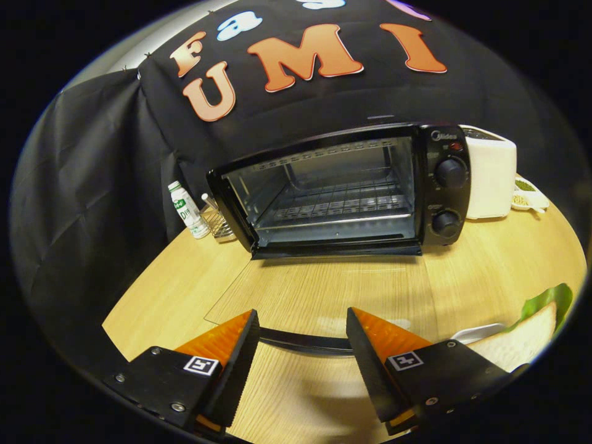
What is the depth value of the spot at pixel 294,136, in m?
0.632
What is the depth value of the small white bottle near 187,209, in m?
0.476
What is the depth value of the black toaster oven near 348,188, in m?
0.371
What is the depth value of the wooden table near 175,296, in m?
0.344
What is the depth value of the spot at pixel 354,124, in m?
0.538
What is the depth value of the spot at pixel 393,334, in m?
0.089
